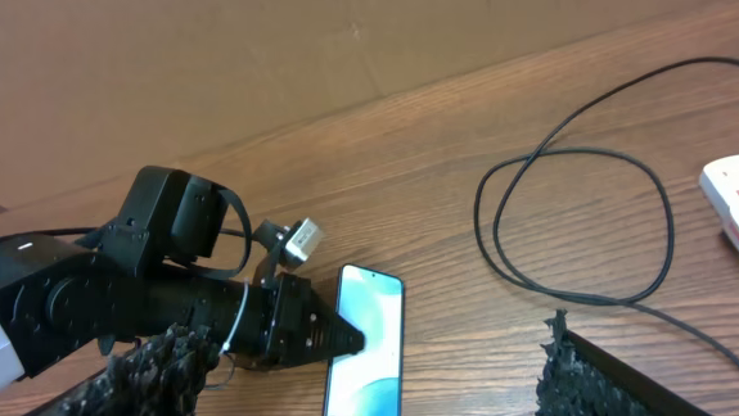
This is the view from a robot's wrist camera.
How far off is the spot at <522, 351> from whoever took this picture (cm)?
38.3 cm
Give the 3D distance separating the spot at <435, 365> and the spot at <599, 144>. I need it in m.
0.305 m
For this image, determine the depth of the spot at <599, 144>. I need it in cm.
46.4 cm
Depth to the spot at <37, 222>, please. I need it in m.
0.807 m
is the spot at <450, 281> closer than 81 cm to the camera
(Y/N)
Y
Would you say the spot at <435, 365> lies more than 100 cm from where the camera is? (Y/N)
N
